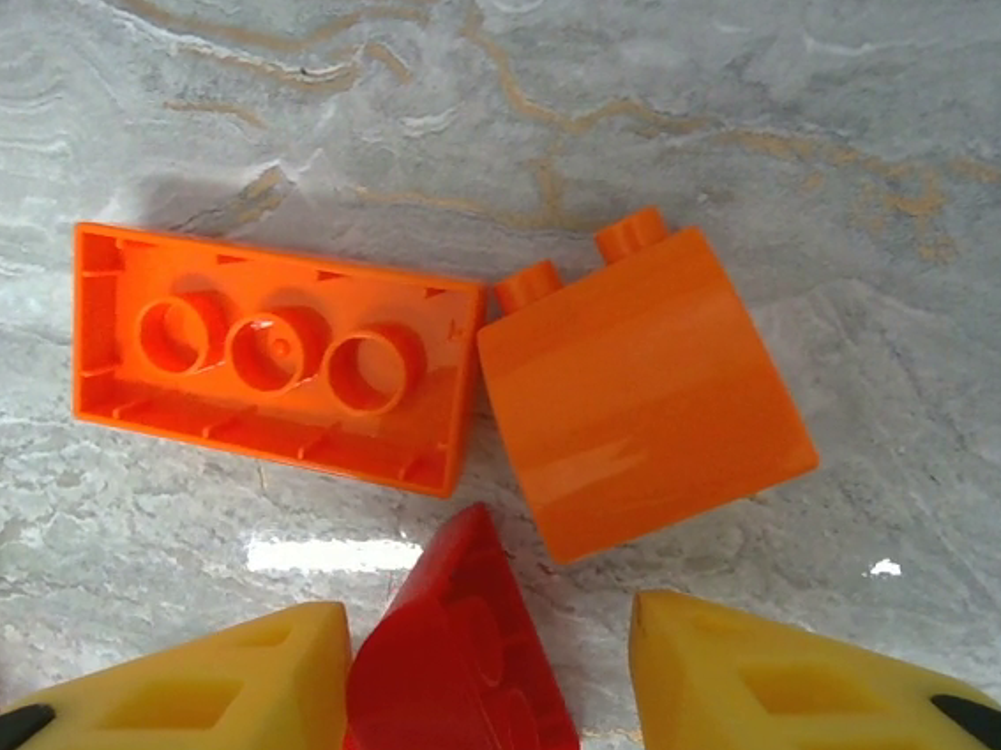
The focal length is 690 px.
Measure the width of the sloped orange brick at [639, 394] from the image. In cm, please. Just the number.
3.1
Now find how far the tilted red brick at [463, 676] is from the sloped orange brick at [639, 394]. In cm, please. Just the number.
4.1
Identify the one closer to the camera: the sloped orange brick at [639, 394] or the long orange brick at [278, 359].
sloped orange brick
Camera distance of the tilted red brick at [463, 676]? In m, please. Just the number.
0.085
